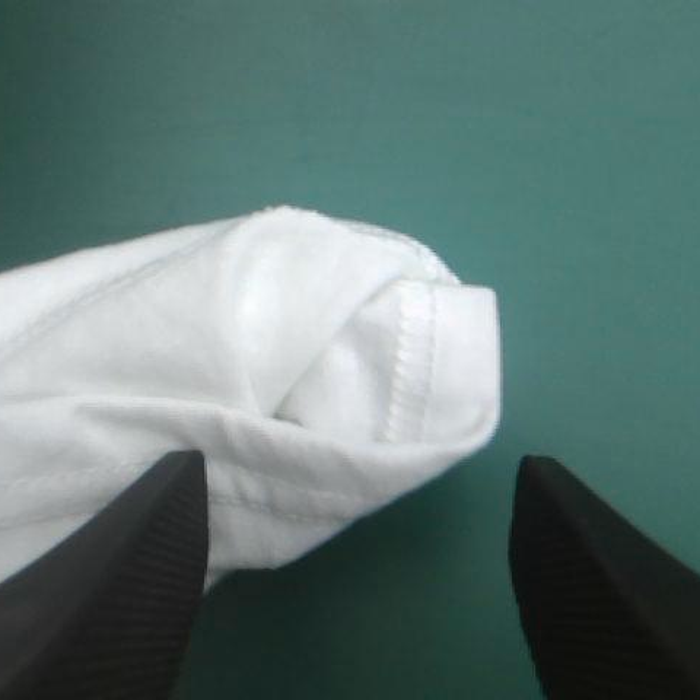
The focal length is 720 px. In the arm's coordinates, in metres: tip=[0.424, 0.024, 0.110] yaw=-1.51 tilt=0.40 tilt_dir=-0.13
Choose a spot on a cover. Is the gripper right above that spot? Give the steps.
Cover: at (340, 350)
Spot straight below the gripper: (359, 500)
Error right in the image: about -0.003 m
Error up in the image: about 0.025 m
Image right, in the arm's axes = (cos(yaw), sin(yaw)) = (cos(-1.51), sin(-1.51)) = (0.061, -0.998)
Image up, in the arm's axes = (-sin(yaw), cos(yaw)) = (0.998, 0.061)
Move = error right * image right + error up * image up = -0.003 * (0.061, -0.998) + 0.025 * (0.998, 0.061) = (0.025, 0.005) m
New position = tip + move = (0.424, 0.024) + (0.025, 0.005) = (0.449, 0.029) m
Length of the move = sqrt(0.025^2 + 0.005^2) = 0.025 m
Lined up (within 0.02 m)? 0.025 >= 0.02, so no
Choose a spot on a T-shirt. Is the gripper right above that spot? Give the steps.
T-shirt: at (180, 350)
Spot straight below the gripper: (359, 500)
Error right in the image: about -0.032 m
Error up in the image: about 0.025 m
Image right, in the arm's axes = (cos(yaw), sin(yaw)) = (cos(-1.51), sin(-1.51)) = (0.061, -0.998)
Image up, in the arm's axes = (-sin(yaw), cos(yaw)) = (0.998, 0.061)
Move = error right * image right + error up * image up = -0.032 * (0.061, -0.998) + 0.025 * (0.998, 0.061) = (0.023, 0.033) m
New position = tip + move = (0.424, 0.024) + (0.023, 0.033) = (0.447, 0.057) m
Length of the move = sqrt(0.023^2 + 0.033^2) = 0.040 m
Lined up (within 0.02 m)? 0.040 >= 0.02, so no
